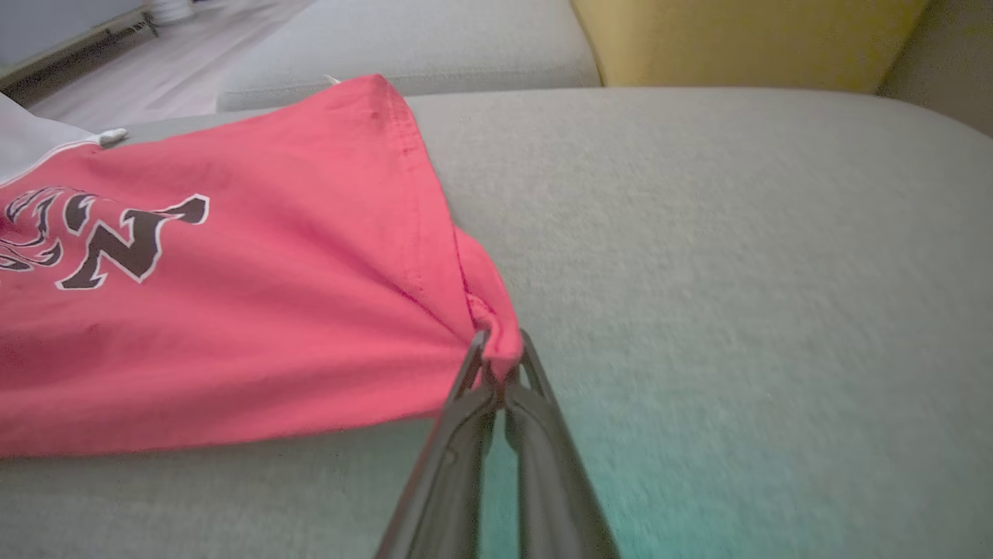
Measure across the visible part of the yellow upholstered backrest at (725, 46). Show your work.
Physical size: about 35.3 cm
Edges: (593, 46), (901, 46)
Size in pixels = 901 - 593 = 308 px
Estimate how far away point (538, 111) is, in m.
0.28
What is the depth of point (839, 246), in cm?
17.6
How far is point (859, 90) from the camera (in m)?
0.42
